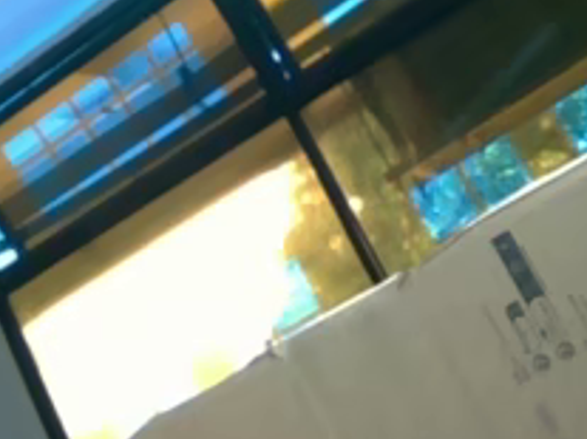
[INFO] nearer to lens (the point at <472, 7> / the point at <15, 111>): the point at <472, 7>
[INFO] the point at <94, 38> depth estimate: 300 centimetres
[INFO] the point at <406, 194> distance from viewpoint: 273 centimetres
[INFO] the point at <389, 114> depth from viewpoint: 276 centimetres
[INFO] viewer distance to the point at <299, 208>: 285 centimetres
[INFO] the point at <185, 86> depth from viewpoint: 299 centimetres
